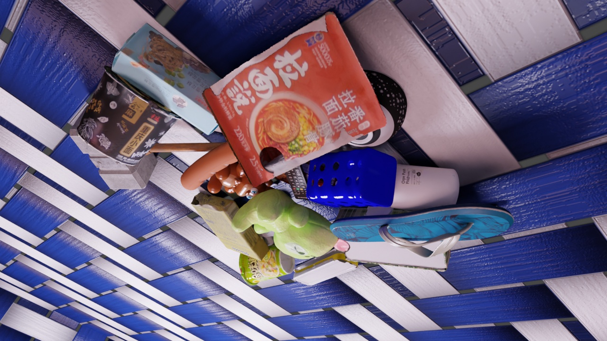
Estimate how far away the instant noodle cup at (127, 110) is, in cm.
69.3
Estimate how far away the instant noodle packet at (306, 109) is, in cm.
60.9
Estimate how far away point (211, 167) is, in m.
0.751
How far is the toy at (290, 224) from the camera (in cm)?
83.0
